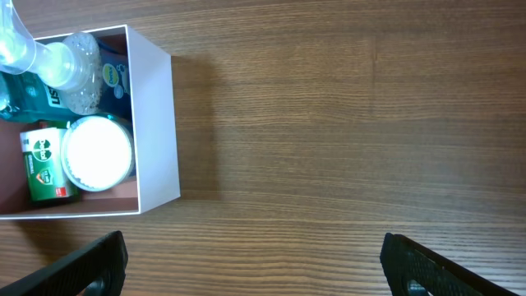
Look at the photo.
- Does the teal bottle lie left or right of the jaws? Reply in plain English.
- To reach the teal bottle, the hand has to go left.
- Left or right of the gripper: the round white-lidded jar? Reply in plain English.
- To grasp the round white-lidded jar, the jaws have to slide left.
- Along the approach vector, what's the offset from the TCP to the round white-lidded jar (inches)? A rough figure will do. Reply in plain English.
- The forward offset of the round white-lidded jar from the gripper's fingertips along the approach axis is 7 inches.
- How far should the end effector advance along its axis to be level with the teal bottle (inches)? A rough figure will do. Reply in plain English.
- The approach depth from the fingertips to the teal bottle is about 7 inches.
